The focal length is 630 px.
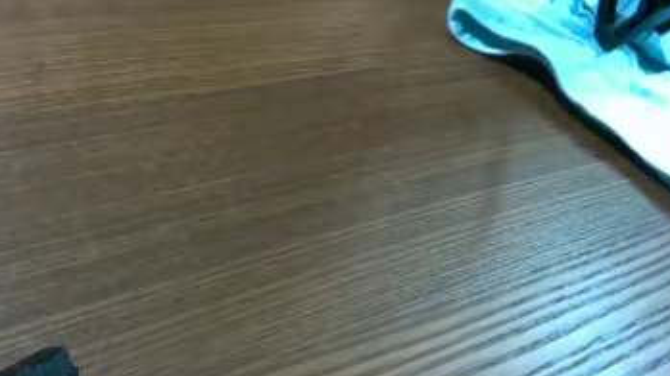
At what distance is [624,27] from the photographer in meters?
0.323

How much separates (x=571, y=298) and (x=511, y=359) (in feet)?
0.144

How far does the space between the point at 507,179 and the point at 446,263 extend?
6.1cm

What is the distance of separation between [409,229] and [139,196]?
0.337ft

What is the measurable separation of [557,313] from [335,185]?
0.337 feet

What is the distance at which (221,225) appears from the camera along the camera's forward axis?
0.230 m

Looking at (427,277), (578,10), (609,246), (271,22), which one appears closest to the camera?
(427,277)

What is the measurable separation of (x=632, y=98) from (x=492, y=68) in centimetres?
8.3

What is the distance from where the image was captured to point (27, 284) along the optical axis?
200mm

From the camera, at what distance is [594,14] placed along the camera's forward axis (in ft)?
1.146

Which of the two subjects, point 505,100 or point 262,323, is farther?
point 505,100

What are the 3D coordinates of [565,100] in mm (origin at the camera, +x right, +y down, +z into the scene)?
(126, -48, 330)

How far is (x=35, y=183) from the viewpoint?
0.725ft

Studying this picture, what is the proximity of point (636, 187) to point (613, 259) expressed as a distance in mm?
55

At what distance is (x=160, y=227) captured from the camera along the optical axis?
0.732 feet

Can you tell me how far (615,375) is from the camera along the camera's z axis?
234 millimetres

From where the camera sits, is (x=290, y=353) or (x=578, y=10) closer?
(x=290, y=353)

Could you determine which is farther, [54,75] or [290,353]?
[54,75]

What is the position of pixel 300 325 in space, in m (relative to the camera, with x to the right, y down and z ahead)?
(-0.011, 0.046, 0.214)

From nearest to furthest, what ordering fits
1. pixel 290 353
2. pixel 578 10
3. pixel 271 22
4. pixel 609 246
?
pixel 290 353 < pixel 609 246 < pixel 271 22 < pixel 578 10

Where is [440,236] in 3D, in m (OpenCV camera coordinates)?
(0.043, 0.020, 0.252)

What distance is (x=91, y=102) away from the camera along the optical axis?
0.811ft

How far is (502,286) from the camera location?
0.245m
